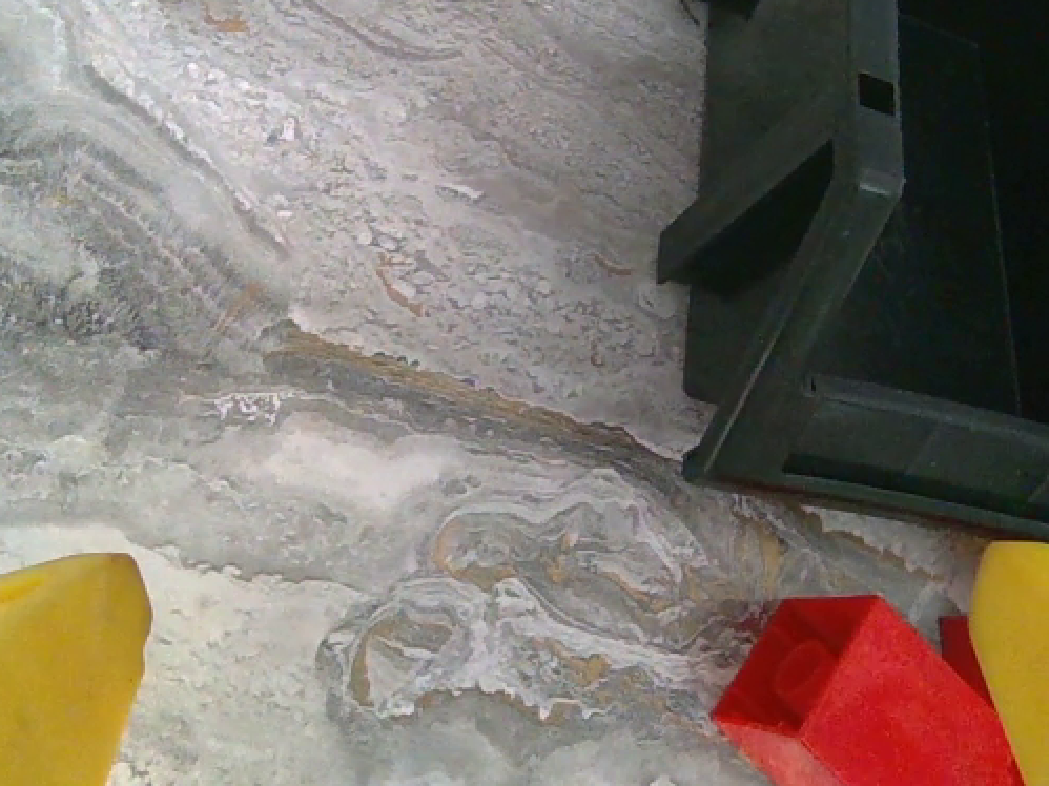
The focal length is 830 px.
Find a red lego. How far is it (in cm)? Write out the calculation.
Position in the image: (841, 698)
Edge pixels: (726, 692), (974, 692)
Span in pixels = 974 − 726 = 248 px
Actual span ≈ 4.7 cm
Depth = focal length × actual span / span in pixels = 830 × 4.7 / 248 = 15.7 cm
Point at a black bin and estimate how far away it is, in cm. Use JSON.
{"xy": [936, 246], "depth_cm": 23.4}
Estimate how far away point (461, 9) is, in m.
0.213
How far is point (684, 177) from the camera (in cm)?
21.7
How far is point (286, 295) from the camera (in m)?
0.172
